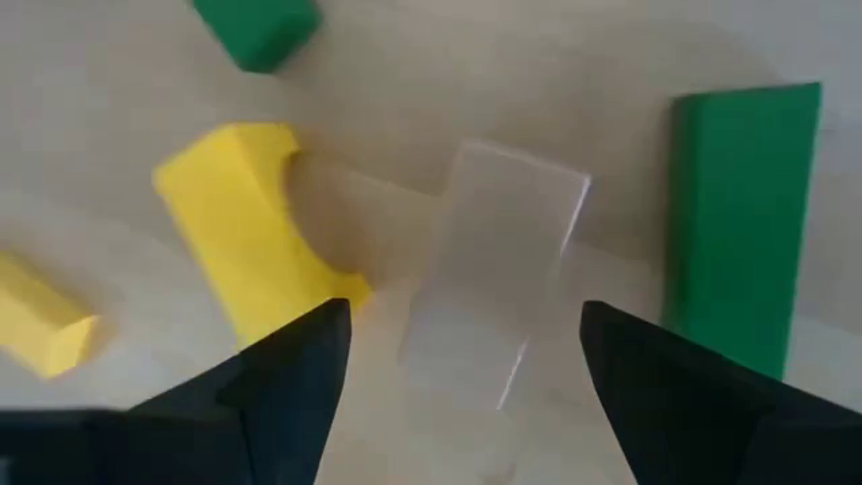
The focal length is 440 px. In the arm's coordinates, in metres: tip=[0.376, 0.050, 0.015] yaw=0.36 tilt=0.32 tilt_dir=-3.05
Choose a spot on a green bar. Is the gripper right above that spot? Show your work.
Green bar: at (740, 202)
Spot straight below the gripper: (473, 309)
Error right in the image ≈ 0.058 m
Error up in the image ≈ 0.029 m
Image right, in the arm's axes = (cos(yaw), sin(yaw)) = (cos(0.36), sin(0.36)) = (0.936, 0.352)
Image up, in the arm's axes = (-sin(yaw), cos(yaw)) = (-0.352, 0.936)
Move = error right · image right + error up · image up = 0.058 · (0.936, 0.352) + 0.029 · (-0.352, 0.936) = (0.044, 0.048) m
Target = tip + move = (0.376, 0.050) + (0.044, 0.048) = (0.420, 0.098) m
Length of the move = √(0.044² + 0.048²) = 0.065 m
Lined up (within 0.02 m)? 0.065 ≥ 0.02, so no
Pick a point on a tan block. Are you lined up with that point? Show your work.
Tan block: at (501, 263)
Spot straight below the gripper: (473, 309)
Error right in the image ≈ 0.007 m
Error up in the image ≈ 0.012 m
Image right, in the arm's axes = (cos(yaw), sin(yaw)) = (cos(0.36), sin(0.36)) = (0.936, 0.352)
Image up, in the arm's axes = (-sin(yaw), cos(yaw)) = (-0.352, 0.936)
Move = error right · image right + error up · image up = 0.007 · (0.936, 0.352) + 0.012 · (-0.352, 0.936) = (0.002, 0.014) m
Target = tip + move = (0.376, 0.050) + (0.002, 0.014) = (0.378, 0.064) m
Length of the move = √(0.002² + 0.014²) = 0.014 m
Lined up (within 0.02 m)? 0.014 < 0.02, so yes
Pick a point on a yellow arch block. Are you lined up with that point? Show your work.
Yellow arch block: at (244, 222)
Spot straight below the gripper: (473, 309)
Error right in the image ≈ -0.061 m
Error up in the image ≈ 0.021 m
Image right, in the arm's axes = (cos(yaw), sin(yaw)) = (cos(0.36), sin(0.36)) = (0.936, 0.352)
Image up, in the arm's axes = (-sin(yaw), cos(yaw)) = (-0.352, 0.936)
Move = error right · image right + error up · image up = -0.061 · (0.936, 0.352) + 0.021 · (-0.352, 0.936) = (-0.064, -0.002) m
Target = tip + move = (0.376, 0.050) + (-0.064, -0.002) = (0.312, 0.048) m
Length of the move = √((-0.064)² + (-0.002)²) = 0.064 m
Lined up (within 0.02 m)? 0.064 ≥ 0.02, so no
